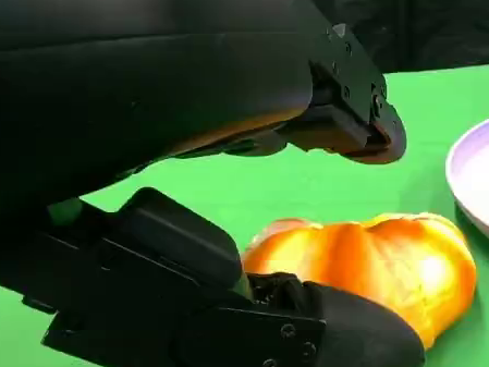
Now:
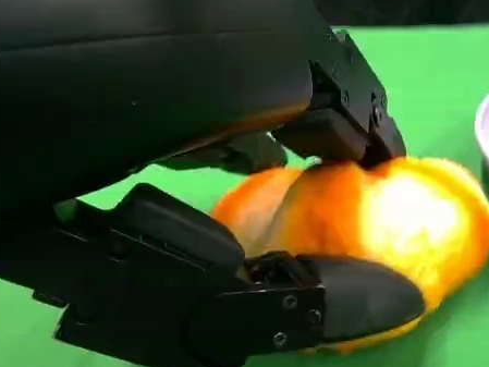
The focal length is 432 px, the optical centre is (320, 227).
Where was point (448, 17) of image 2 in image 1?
[410, 58]
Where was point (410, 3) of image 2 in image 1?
[373, 47]
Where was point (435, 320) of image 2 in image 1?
[431, 358]
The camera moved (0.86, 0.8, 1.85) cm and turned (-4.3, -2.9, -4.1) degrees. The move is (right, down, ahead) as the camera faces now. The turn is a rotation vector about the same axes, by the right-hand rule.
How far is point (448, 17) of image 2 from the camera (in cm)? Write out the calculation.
Match in image 1: (410, 58)
Lens distortion: small
Corrected for the turn = (410, 58) rotated by (4.3, 2.9, 4.1) degrees = (450, 25)
Disparity in y = 25 - 17 = 8 px, too small to triangulate
Estimated depth: about 79.2 cm
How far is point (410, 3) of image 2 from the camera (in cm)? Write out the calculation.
Match in image 1: (373, 47)
Lens distortion: small
Corrected for the turn = (373, 47) rotated by (4.3, 2.9, 4.1) degrees = (412, 11)
Disparity in y = 11 - 3 = 8 px, too small to triangulate
Estimated depth: about 78.8 cm
